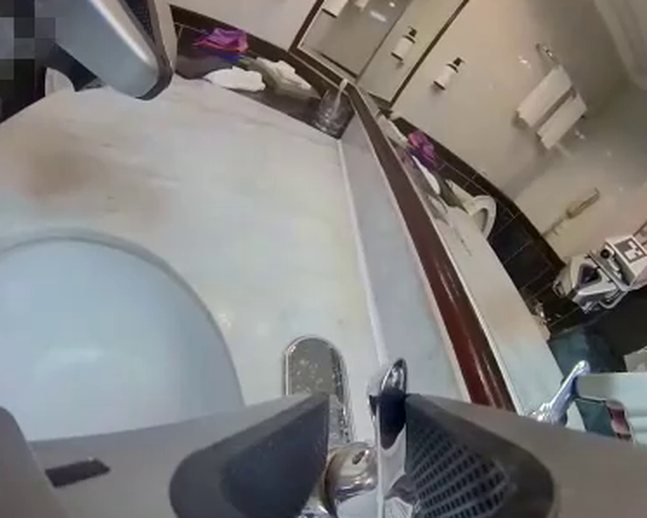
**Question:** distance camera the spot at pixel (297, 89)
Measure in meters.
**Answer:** 0.793 m

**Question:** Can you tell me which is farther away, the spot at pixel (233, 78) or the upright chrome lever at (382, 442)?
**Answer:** The spot at pixel (233, 78)

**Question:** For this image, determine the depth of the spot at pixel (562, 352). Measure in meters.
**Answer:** 0.485 m

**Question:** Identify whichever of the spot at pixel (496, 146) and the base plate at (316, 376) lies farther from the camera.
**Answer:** The spot at pixel (496, 146)

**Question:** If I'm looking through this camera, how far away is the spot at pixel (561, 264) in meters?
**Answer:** 1.170 m

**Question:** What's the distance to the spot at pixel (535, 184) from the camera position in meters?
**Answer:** 1.337 m

